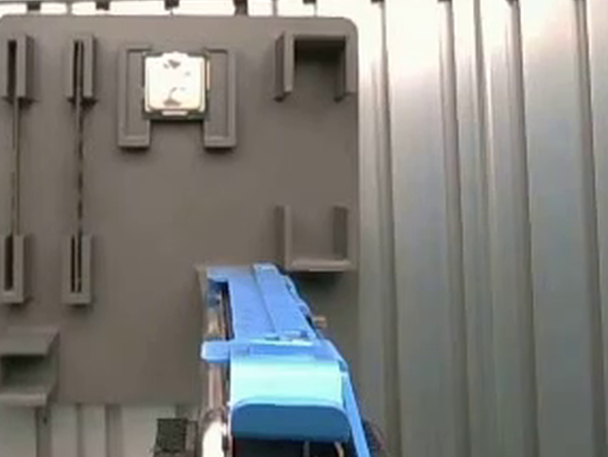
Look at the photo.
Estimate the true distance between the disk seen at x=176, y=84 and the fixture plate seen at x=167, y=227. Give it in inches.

Roughly 3.1 in in a straight line.

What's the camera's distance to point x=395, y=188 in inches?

19.4 in from the camera.

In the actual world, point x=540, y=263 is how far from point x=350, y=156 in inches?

Around 5.0 in.

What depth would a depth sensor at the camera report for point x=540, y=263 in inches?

About 19.9 in.

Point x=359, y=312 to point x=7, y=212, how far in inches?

Straight line: 8.0 in.

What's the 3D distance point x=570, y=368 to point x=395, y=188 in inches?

About 5.6 in.

